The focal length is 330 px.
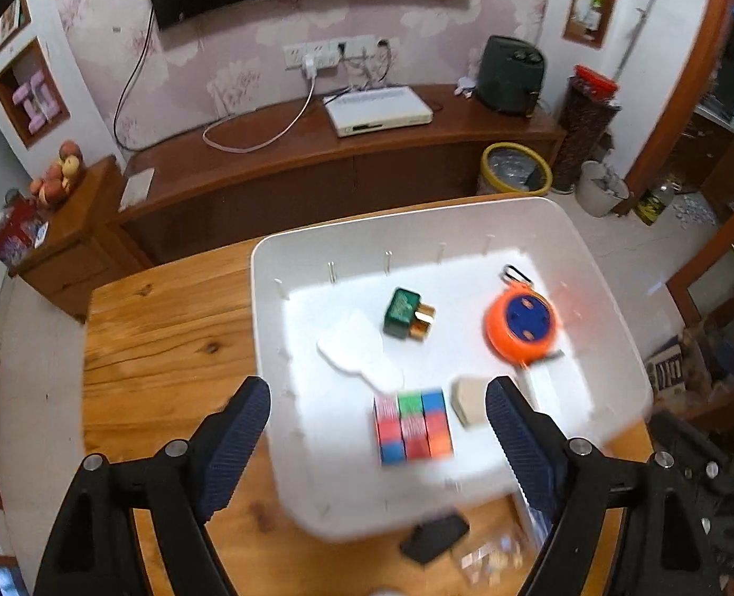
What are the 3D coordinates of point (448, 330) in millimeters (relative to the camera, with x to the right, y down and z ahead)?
(81, 33, 316)

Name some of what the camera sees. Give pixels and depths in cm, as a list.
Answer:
- colourful cube (414,428): 22.3 cm
- wooden table (163,322): 32.2 cm
- tan box (472,401): 25.9 cm
- white bin (574,294): 28.6 cm

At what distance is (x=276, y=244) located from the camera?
10.73 inches

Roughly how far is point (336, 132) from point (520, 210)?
766 mm

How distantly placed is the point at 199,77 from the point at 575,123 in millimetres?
1445

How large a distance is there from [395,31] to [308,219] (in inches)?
31.09

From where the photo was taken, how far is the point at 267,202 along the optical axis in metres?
1.004

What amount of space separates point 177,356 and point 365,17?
115.9 centimetres

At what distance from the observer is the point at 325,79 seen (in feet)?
3.294

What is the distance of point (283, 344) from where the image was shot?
29.4 centimetres

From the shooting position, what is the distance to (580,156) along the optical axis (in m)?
1.098

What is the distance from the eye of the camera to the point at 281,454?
19.9 cm

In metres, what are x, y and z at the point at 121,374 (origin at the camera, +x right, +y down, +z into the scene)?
(-0.285, 0.089, 0.290)

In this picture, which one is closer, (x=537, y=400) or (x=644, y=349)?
(x=537, y=400)

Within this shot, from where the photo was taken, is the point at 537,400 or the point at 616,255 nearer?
the point at 537,400

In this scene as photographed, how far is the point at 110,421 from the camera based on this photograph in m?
0.263

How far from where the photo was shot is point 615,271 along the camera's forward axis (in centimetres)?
110.7

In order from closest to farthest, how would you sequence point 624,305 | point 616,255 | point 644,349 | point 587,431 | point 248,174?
point 587,431
point 248,174
point 644,349
point 624,305
point 616,255
